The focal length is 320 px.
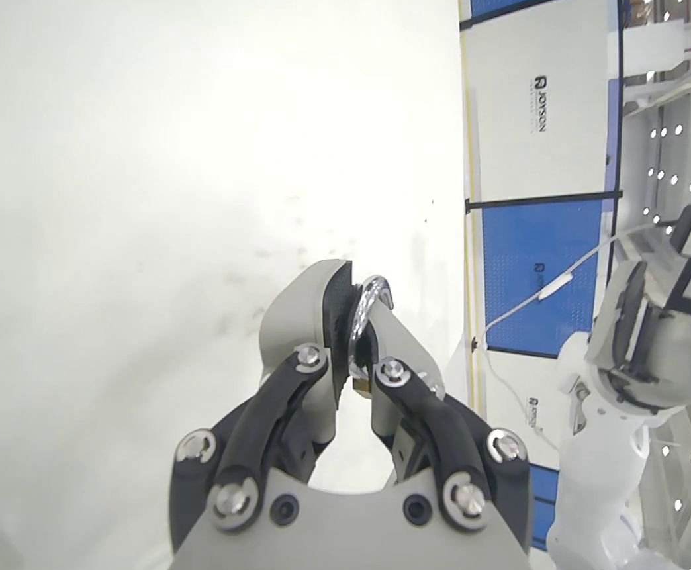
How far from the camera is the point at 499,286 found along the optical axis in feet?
10.473

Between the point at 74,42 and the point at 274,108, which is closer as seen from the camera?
the point at 74,42

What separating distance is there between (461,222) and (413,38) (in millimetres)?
291

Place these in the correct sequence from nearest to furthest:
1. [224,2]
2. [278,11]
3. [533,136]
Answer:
[224,2]
[278,11]
[533,136]

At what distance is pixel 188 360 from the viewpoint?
0.139 metres

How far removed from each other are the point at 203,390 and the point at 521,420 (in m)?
4.436

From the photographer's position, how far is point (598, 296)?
2578 millimetres

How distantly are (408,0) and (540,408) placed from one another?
4093mm

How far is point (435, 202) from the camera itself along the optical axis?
397mm

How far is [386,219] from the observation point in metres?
0.285

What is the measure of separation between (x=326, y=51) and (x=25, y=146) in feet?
0.565

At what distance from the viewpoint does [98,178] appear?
4.18 inches

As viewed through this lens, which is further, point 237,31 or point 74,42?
point 237,31

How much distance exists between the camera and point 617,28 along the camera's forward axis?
1.895 m

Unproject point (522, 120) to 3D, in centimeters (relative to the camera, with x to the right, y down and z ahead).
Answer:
(143.7, -134.1, 247.0)

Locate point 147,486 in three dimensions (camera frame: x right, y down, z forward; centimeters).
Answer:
(-8.3, 8.4, 12.8)

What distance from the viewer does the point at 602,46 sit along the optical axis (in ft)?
6.516

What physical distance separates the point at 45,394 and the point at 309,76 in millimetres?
196

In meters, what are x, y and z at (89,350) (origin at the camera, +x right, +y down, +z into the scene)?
(-0.089, 0.023, 0.108)

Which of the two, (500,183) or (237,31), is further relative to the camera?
(500,183)

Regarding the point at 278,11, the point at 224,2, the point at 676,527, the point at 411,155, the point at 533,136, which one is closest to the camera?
the point at 224,2

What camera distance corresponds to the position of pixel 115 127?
0.357 feet

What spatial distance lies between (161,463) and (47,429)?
0.158ft
